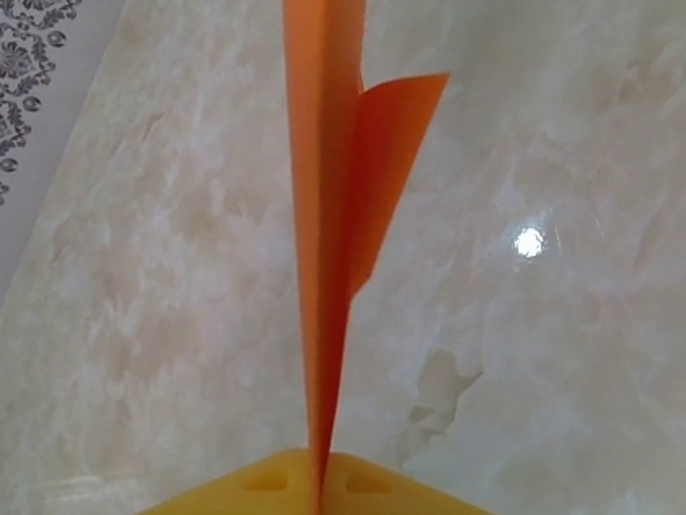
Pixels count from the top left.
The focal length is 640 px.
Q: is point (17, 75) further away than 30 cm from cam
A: Yes.
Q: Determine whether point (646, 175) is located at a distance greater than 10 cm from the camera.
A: Yes.
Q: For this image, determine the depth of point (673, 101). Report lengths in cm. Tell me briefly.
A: 25.3 cm from the camera.
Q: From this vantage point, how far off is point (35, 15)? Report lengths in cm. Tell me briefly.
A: The camera is 49.4 cm from point (35, 15).
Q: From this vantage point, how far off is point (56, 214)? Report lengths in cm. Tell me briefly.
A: It's roughly 56.2 cm from the lens.
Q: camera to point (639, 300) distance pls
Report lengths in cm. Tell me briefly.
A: Maybe 25.3 cm.
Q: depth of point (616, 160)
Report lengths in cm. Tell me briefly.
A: Roughly 26.4 cm.
